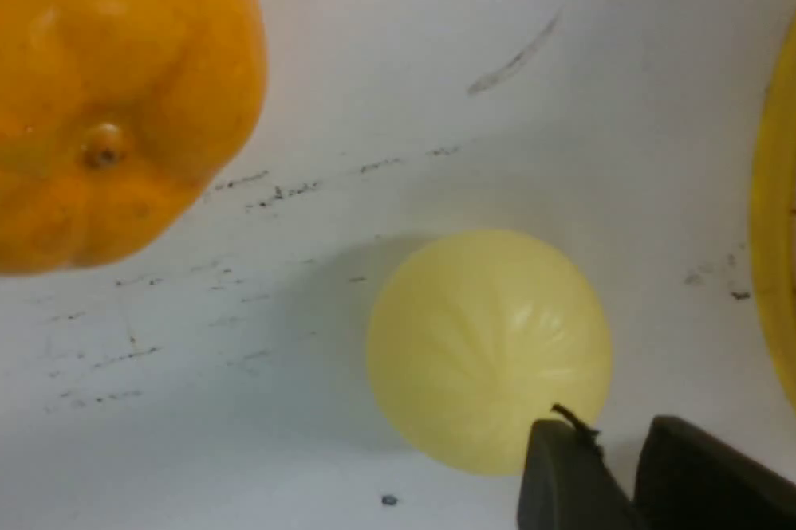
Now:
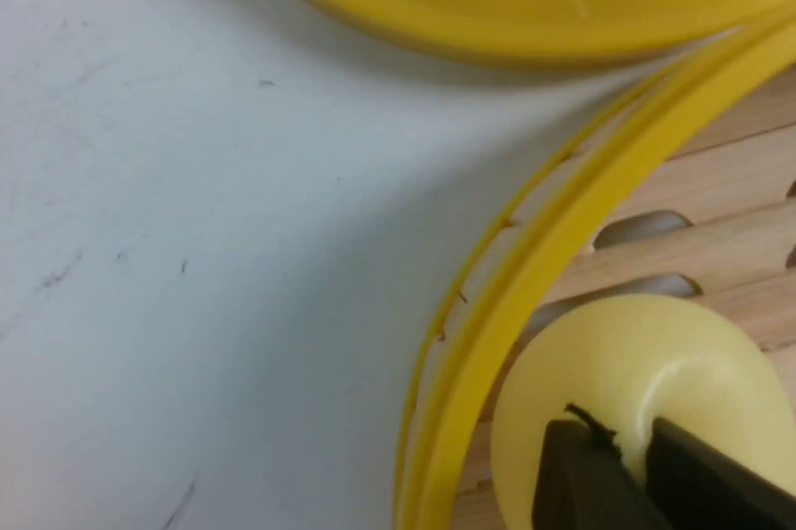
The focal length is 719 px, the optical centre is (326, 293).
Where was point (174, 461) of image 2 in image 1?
out of view
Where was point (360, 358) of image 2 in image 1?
out of view
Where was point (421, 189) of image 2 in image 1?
out of view
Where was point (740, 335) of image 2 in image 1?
out of view
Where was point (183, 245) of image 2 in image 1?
out of view
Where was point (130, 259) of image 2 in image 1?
out of view
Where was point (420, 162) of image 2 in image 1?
out of view
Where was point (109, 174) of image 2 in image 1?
out of view
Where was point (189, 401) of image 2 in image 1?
out of view
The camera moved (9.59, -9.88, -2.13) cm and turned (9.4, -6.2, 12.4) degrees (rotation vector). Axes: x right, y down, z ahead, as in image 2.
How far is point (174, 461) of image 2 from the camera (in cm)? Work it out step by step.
Same point in image 1: out of view, so can't triangulate
Estimated depth ≈ 19.0 cm
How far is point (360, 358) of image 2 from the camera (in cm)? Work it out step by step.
Same point in image 1: out of view, so can't triangulate
Estimated depth ≈ 18.3 cm
